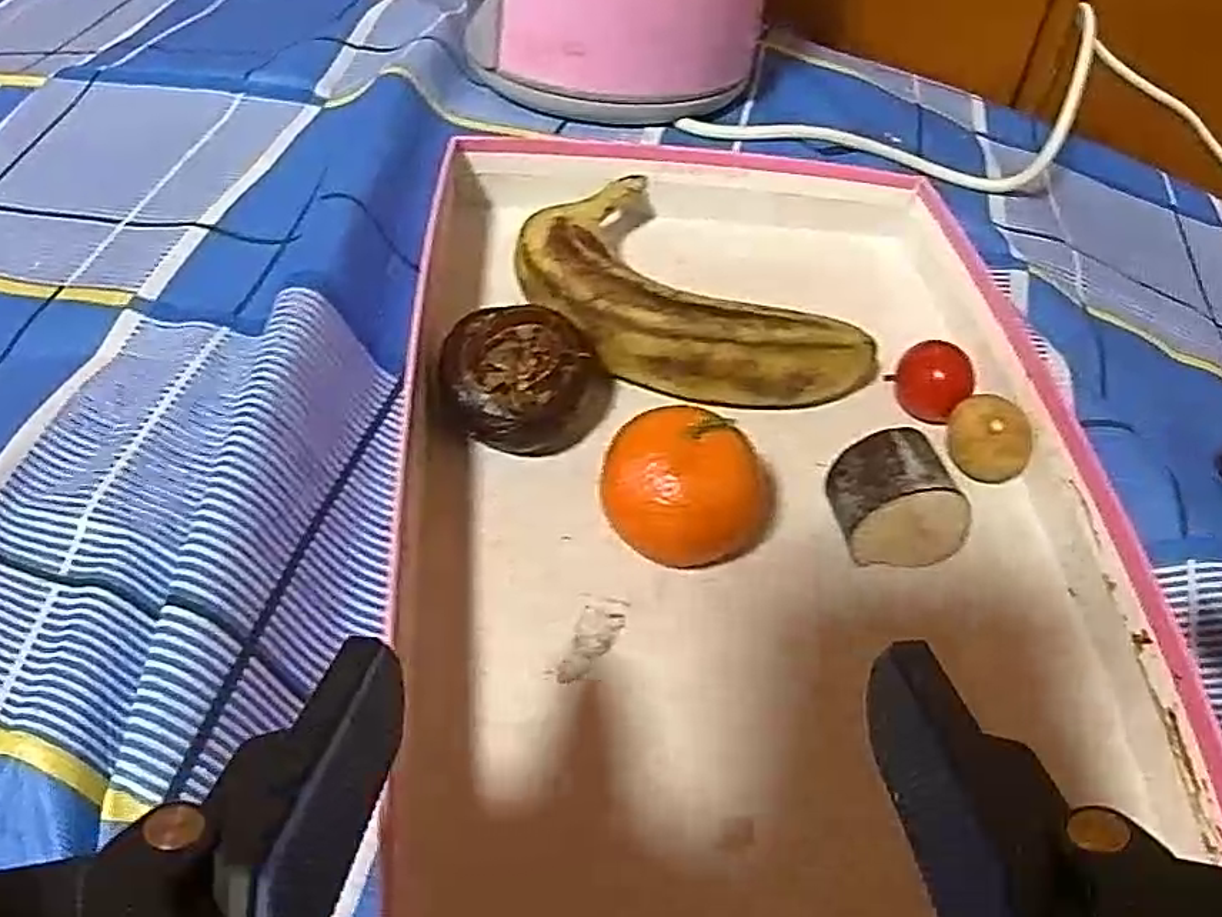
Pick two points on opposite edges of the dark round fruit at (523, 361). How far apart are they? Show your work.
Real size ≈ 4.2 cm
Edge pixels: (523, 306), (523, 456)
Size in the image = 456 - 306 = 150 px
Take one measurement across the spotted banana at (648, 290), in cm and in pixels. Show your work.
Real size ≈ 10.7 cm
Edge pixels: (537, 212), (813, 406)
Size in the image = √((813 - 537)² + (406 - 212)²) = 337 px
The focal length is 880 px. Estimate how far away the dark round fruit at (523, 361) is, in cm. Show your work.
Depth = focal length · real size / size in the image = 880 · 4.2 / 150 = 24.6 cm
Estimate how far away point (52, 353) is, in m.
0.24
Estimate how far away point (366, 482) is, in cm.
22.2
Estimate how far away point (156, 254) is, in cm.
28.4
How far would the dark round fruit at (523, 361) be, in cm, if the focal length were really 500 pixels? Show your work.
Depth = focal length · real size / size in the image = 500 · 4.2 / 150 = 14.0 cm
